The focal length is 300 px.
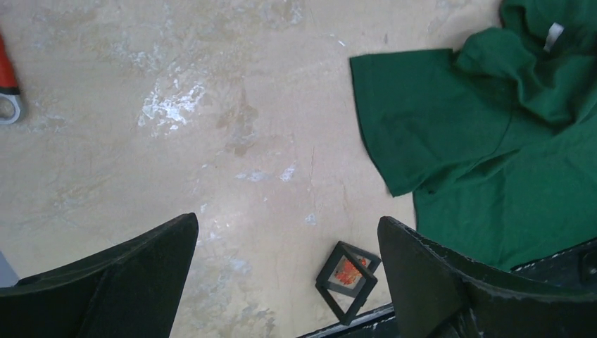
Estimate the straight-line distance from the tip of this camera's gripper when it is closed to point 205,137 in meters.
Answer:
0.22

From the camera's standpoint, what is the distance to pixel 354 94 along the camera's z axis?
0.36m

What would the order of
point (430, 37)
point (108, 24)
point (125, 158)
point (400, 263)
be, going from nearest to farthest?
point (400, 263)
point (108, 24)
point (125, 158)
point (430, 37)

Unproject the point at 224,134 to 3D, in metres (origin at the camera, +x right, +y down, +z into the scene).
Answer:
(-0.087, -0.040, 0.342)

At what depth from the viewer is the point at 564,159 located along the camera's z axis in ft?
1.47

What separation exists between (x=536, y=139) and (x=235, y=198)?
0.33 metres

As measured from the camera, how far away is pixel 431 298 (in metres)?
0.09

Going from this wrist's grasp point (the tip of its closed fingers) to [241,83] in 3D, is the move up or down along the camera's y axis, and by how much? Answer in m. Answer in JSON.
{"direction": "up", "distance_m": 0.119}

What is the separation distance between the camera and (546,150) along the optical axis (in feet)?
1.43

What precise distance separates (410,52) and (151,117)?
0.30 meters

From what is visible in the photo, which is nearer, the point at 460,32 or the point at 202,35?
the point at 202,35

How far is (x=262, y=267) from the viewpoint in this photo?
40.1cm

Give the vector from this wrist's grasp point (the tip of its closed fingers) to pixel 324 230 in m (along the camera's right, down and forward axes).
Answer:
(0.037, 0.055, 0.255)

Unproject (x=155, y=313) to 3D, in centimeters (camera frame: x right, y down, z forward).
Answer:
(-5.1, 5.0, 10.5)

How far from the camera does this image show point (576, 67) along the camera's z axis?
29.4 cm

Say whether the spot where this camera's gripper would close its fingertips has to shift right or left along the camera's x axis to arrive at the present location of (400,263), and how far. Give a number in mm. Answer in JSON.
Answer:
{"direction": "right", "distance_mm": 45}

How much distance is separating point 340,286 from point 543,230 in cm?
34.2

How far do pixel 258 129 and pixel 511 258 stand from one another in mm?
455

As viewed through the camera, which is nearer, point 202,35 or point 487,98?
point 202,35

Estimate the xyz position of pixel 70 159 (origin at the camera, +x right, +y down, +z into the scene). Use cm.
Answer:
(-24.5, -1.1, 31.8)

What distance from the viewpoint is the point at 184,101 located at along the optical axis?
32.4cm

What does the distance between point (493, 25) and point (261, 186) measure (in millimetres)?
344

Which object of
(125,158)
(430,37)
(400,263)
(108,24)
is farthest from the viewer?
(430,37)

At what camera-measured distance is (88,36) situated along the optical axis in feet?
0.95

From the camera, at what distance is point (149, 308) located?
10.1cm

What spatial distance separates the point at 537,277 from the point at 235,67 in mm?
583

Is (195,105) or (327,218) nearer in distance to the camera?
(195,105)
